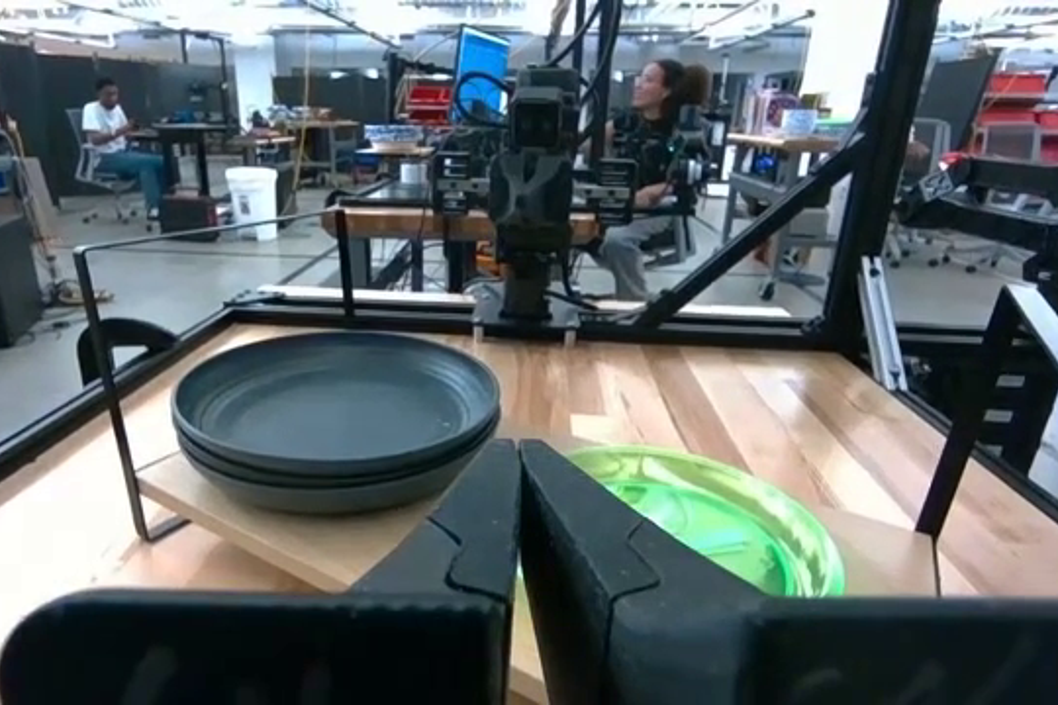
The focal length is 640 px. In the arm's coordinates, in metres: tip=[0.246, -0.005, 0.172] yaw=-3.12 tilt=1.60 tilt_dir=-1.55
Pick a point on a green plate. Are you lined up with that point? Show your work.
Green plate: pixel (723, 510)
Spot straight below the gripper: below the image
Offset right in the image ≈ 0.134 m
Offset up in the image ≈ 0.207 m
Image right, in the arm's axes = (cos(yaw), sin(yaw)) = (cos(-3.12), sin(-3.12)) = (-1.000, -0.022)
Image up, in the arm's axes = (-sin(yaw), cos(yaw)) = (0.022, -1.000)
Move = offset right * image right + offset up * image up = 0.134 * (-1.000, -0.022) + 0.207 * (0.022, -1.000) = (-0.129, -0.210) m
Goal = tip + move = (0.246, -0.005) + (-0.129, -0.210) = (0.117, -0.215) m
Distance to move = sqrt((-0.129)^2 + (-0.210)^2) = 0.246 m
Lined up (within 0.02 m)? 0.246 >= 0.02, so no
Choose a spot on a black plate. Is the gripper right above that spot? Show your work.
Black plate: pixel (318, 402)
Spot straight below the gripper: below the image
Offset right in the image ≈ -0.118 m
Offset up in the image ≈ 0.338 m
Image right, in the arm's axes = (cos(yaw), sin(yaw)) = (cos(-3.12), sin(-3.12)) = (-1.000, -0.022)
Image up, in the arm's axes = (-sin(yaw), cos(yaw)) = (0.022, -1.000)
Move = offset right * image right + offset up * image up = -0.118 * (-1.000, -0.022) + 0.338 * (0.022, -1.000) = (0.125, -0.335) m
Goal = tip + move = (0.246, -0.005) + (0.125, -0.335) = (0.371, -0.340) m
Distance to move = sqrt(0.125^2 + (-0.335)^2) = 0.358 m
Lined up (within 0.02 m)? 0.358 >= 0.02, so no
